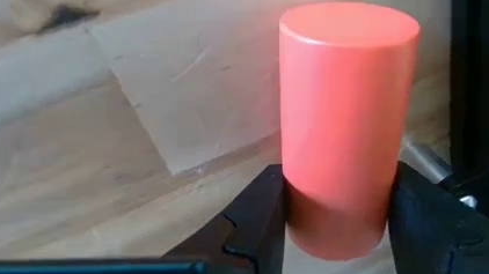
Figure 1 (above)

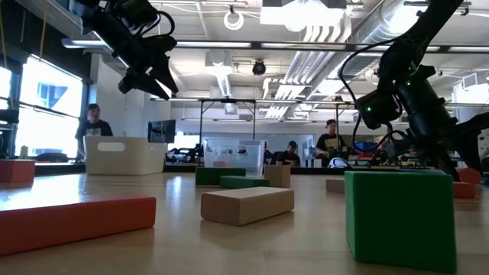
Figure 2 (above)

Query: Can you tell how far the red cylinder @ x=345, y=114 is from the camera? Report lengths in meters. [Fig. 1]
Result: 0.074
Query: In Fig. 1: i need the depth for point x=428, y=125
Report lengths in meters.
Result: 0.115
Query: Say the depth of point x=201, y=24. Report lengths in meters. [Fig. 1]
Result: 0.083
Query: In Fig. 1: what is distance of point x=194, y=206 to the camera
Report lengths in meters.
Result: 0.110
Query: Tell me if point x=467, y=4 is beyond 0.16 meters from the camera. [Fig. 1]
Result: No
